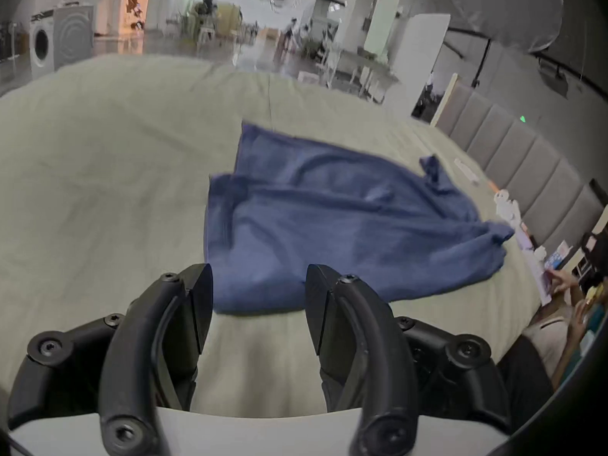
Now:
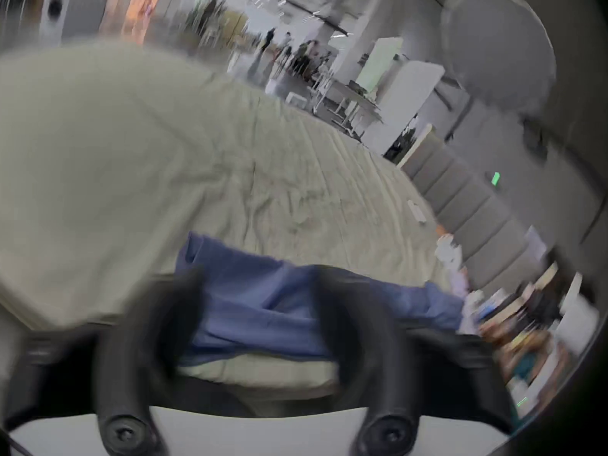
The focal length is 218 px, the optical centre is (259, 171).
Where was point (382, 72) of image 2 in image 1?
[387, 33]
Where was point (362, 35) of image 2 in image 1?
[357, 1]
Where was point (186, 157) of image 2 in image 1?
[186, 168]
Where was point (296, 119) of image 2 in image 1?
[315, 96]
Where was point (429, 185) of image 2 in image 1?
[470, 139]
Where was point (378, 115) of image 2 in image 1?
[394, 77]
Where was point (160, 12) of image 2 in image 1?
[151, 23]
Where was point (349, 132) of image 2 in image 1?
[369, 99]
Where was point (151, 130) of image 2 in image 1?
[139, 144]
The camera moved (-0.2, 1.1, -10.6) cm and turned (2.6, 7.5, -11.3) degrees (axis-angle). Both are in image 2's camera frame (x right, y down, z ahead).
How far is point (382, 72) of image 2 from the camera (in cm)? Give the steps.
Match in image 1: (387, 33)
Lens distortion: too large to triangulate
Estimated depth ≈ 342.0 cm
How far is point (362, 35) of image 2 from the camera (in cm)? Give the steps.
Match in image 1: (357, 1)
Lens distortion: too large to triangulate
Estimated depth ≈ 481.1 cm
